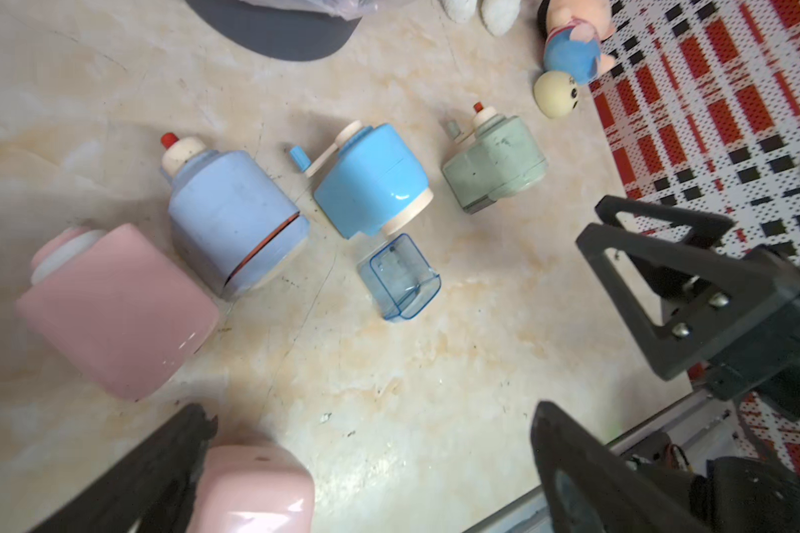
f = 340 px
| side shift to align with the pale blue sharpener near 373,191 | right by 0.5 centimetres |
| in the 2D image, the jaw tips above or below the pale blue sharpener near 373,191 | below |
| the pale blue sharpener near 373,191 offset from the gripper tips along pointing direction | 16.4 centimetres |
